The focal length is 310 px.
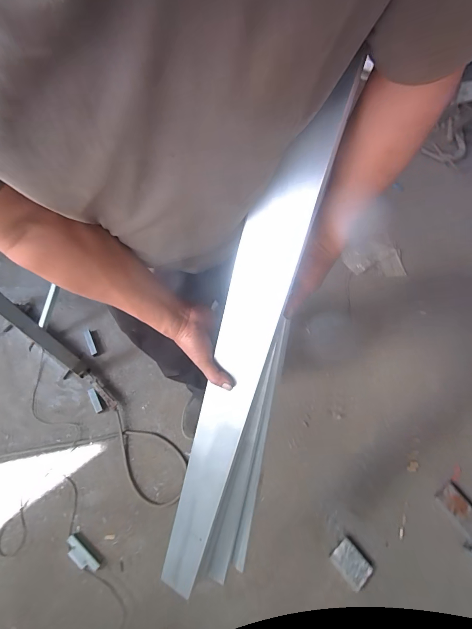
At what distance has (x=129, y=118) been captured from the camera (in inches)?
7.96

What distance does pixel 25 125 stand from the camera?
18.3cm

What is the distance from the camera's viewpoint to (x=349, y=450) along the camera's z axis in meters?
1.23

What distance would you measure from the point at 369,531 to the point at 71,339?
4.578 ft

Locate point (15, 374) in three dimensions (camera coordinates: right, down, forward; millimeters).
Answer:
(-948, 260, 1351)

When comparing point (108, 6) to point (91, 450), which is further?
point (91, 450)

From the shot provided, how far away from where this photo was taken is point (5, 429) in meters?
1.25

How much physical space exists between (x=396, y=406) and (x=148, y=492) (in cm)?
106.7

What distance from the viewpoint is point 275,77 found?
210 millimetres

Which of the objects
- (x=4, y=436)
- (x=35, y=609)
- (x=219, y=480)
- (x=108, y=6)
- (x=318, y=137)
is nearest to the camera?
(x=108, y=6)

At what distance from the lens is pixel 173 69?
7.20 inches

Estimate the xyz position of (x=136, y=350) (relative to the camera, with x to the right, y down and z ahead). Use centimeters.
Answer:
(-42.9, 15.7, 135.5)

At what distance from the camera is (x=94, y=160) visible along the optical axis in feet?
0.74

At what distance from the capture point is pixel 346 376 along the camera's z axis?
4.548 feet

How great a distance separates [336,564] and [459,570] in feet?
1.42

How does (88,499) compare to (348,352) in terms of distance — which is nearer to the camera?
(88,499)

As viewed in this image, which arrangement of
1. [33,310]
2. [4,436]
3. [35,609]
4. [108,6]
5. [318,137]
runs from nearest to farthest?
1. [108,6]
2. [318,137]
3. [35,609]
4. [4,436]
5. [33,310]

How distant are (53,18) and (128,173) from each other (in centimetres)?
11.3

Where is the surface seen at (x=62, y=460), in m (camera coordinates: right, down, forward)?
(-0.656, 0.553, 1.187)

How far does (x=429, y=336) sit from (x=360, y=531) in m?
0.95

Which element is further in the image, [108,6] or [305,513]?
[305,513]

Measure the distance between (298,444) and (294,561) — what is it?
0.38 metres

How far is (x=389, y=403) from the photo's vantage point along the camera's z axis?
4.475 ft
